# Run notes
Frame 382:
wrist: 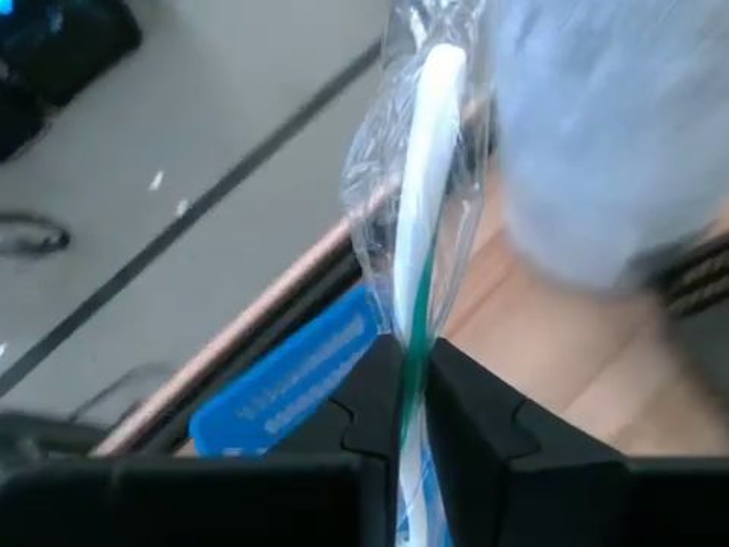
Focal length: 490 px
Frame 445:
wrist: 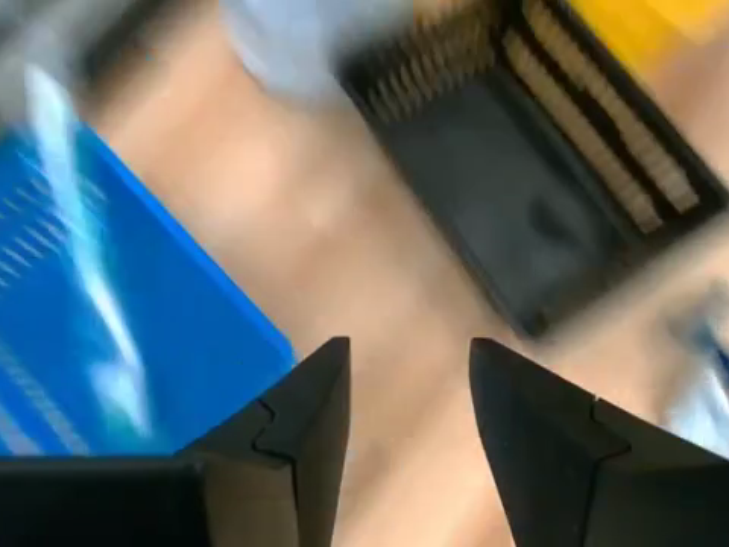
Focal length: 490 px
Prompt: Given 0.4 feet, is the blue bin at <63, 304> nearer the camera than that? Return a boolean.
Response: false

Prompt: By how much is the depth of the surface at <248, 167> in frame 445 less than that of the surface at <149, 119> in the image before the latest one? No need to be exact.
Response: 5 feet

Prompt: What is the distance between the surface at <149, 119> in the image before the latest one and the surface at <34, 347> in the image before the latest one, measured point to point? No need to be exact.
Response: about 3 feet

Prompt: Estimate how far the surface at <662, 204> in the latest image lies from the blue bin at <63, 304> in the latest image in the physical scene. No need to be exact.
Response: about 1 foot

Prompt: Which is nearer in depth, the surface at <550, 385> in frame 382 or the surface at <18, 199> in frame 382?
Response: the surface at <550, 385> in frame 382

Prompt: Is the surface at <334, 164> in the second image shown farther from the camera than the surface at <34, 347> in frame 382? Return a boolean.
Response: false

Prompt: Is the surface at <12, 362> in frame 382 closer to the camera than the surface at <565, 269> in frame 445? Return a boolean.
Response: false

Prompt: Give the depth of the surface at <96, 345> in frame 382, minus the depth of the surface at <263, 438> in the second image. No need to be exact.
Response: 4 feet

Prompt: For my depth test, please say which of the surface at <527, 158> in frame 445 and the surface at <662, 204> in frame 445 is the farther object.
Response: the surface at <527, 158> in frame 445

